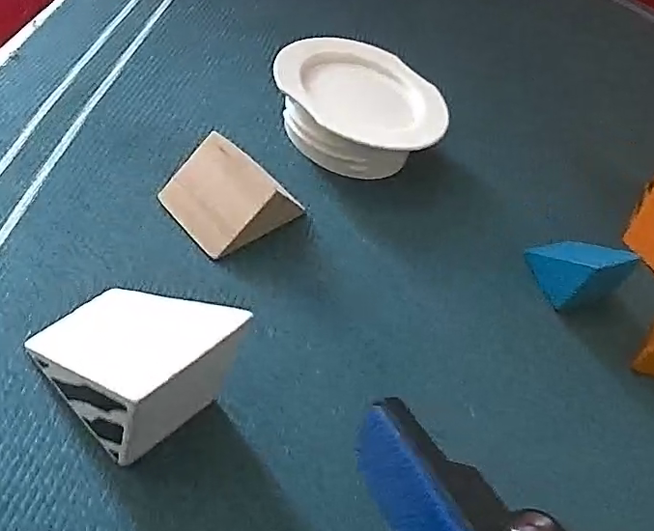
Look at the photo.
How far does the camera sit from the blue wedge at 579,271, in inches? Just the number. 7
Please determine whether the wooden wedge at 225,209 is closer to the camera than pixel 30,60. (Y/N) Y.
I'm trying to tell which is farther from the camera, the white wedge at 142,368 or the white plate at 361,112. white plate
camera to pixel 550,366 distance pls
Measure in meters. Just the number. 0.18
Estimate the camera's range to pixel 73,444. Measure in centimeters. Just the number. 13
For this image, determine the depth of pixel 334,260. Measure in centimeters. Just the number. 18
